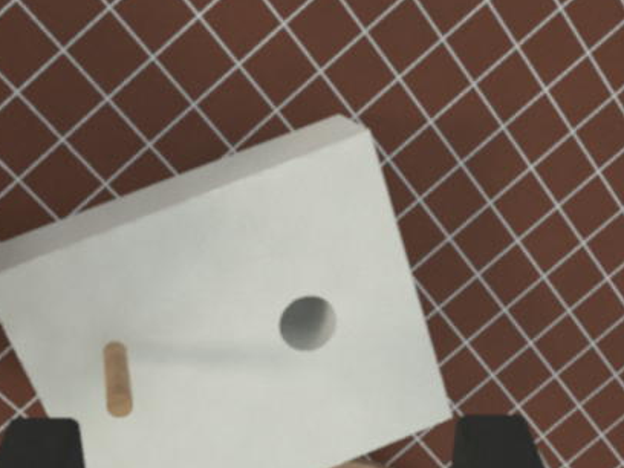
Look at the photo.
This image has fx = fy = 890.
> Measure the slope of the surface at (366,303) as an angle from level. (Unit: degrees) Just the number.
0
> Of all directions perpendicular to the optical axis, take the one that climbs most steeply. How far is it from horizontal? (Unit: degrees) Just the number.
21
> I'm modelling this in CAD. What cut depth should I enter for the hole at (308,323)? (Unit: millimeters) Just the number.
19
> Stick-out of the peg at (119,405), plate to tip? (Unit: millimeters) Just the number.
26
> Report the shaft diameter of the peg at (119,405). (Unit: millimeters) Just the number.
5
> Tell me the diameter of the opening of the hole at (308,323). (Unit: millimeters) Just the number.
13
